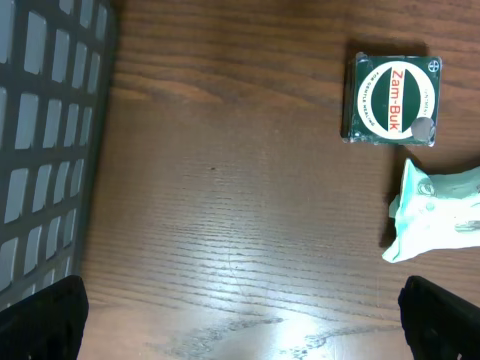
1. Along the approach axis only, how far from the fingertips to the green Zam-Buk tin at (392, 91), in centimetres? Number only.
16.6
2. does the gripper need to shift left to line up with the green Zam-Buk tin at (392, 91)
No
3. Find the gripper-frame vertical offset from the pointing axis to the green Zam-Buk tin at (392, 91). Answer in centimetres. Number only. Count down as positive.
-2.8
